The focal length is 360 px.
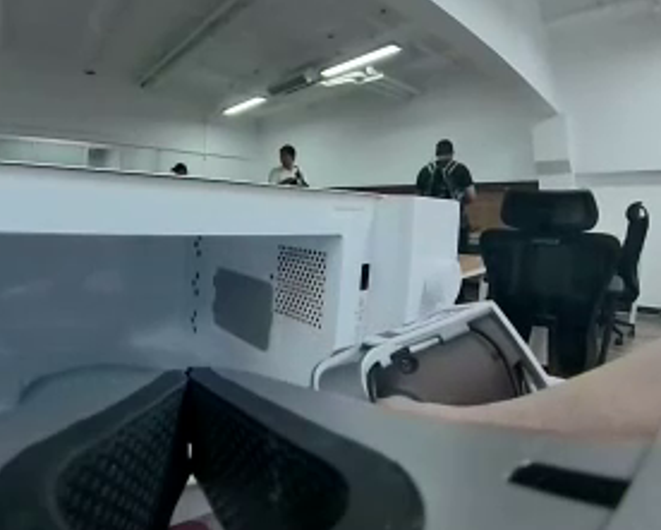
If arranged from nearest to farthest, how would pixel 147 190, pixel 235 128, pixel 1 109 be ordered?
1. pixel 147 190
2. pixel 1 109
3. pixel 235 128

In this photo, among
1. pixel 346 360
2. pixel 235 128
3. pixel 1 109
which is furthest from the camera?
pixel 235 128

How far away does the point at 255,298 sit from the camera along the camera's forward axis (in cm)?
37.0

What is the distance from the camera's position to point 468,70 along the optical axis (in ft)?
14.585

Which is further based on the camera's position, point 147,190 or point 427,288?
point 427,288

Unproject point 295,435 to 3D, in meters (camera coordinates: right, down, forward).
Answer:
(-0.005, 0.035, 0.075)

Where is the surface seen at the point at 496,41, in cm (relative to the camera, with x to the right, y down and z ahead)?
(134.0, -151.6, 247.2)

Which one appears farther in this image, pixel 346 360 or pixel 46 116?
pixel 46 116

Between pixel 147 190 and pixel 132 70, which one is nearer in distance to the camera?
pixel 147 190

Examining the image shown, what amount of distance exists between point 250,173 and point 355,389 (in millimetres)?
5600

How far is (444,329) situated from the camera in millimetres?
202

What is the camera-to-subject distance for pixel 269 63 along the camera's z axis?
4.385m

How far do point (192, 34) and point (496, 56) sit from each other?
307.9 cm

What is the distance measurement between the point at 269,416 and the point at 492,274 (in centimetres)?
167.6

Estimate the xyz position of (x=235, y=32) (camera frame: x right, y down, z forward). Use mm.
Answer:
(-900, -2617, 3488)

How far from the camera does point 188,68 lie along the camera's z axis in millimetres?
4127

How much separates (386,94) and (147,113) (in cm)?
349.5

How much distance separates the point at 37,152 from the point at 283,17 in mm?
3575

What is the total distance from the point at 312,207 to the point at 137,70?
517.7 cm

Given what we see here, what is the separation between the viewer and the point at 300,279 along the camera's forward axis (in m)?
0.327

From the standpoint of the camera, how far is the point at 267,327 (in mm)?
360

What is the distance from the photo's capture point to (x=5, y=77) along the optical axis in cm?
290.3

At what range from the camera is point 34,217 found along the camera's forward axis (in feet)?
0.396
